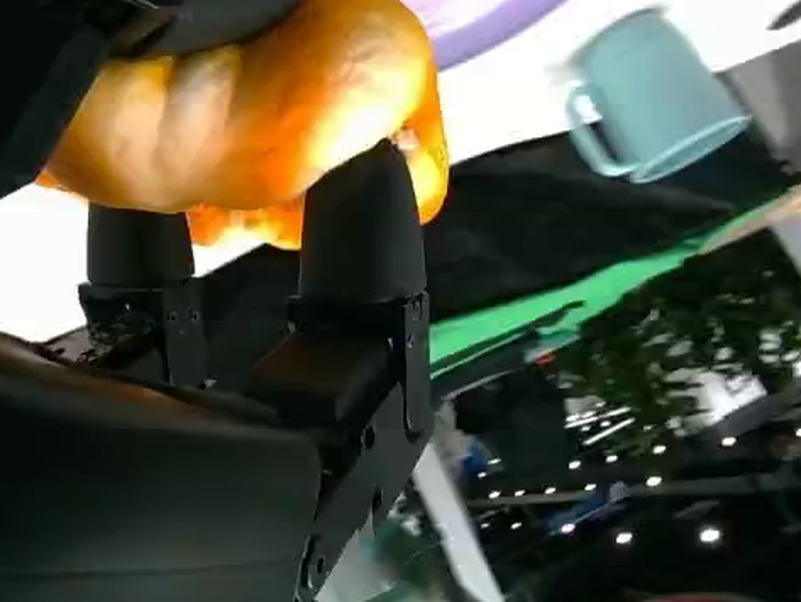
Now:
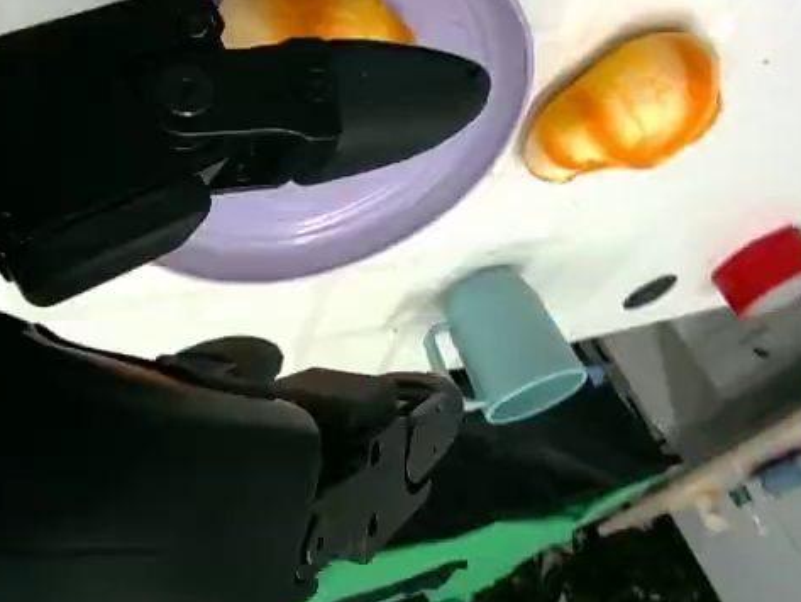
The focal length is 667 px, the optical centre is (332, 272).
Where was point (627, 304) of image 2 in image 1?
[775, 25]
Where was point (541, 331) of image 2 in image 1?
[690, 76]
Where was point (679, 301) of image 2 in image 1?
out of view
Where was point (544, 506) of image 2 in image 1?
[661, 242]
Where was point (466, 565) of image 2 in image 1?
[583, 304]
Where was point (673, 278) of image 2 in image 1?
out of view
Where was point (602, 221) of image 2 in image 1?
out of view
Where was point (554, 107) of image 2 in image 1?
out of view
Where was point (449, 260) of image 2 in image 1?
[591, 16]
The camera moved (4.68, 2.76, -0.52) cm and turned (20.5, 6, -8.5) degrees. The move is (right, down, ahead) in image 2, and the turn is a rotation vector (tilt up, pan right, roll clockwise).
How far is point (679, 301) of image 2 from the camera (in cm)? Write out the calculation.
Same point in image 1: out of view, so can't triangulate
Depth ≈ 69.6 cm
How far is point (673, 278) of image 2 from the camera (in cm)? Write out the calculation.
Same point in image 1: out of view, so can't triangulate
Depth ≈ 64.0 cm
